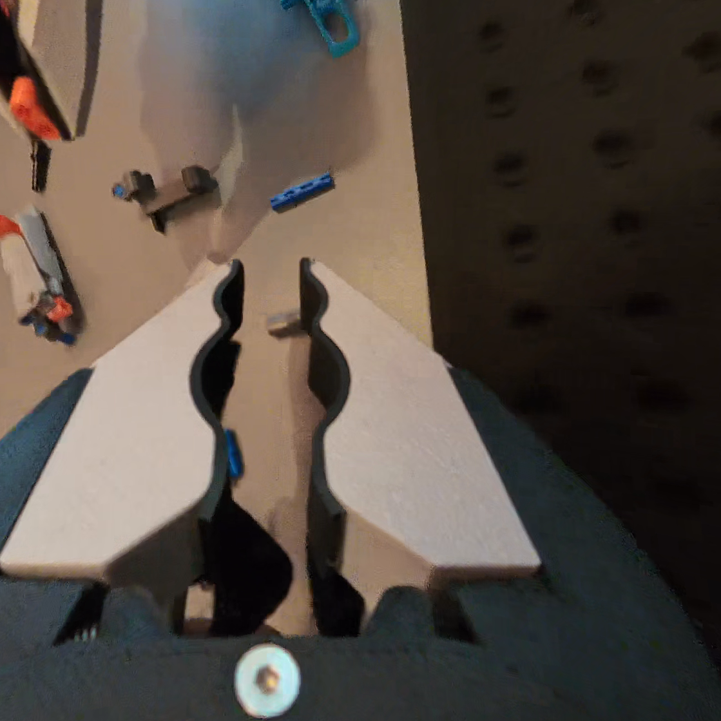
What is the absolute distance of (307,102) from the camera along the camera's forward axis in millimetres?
192

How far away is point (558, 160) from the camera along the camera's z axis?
5.78 inches

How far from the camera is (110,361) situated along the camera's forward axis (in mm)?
89

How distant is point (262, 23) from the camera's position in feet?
0.664

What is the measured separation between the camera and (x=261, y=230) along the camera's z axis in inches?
7.46

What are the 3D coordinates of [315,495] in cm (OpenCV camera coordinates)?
(-0.8, 2.0, 7.9)

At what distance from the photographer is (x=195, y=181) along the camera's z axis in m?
0.182

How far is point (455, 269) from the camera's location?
153 millimetres

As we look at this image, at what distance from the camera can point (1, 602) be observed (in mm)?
55

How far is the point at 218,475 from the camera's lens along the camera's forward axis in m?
0.073

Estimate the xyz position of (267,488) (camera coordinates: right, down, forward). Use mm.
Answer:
(-34, 43, 176)

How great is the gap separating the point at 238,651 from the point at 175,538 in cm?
1.9

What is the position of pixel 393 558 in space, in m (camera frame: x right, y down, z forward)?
(0.003, 0.025, 0.069)

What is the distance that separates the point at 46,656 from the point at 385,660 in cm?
3.3
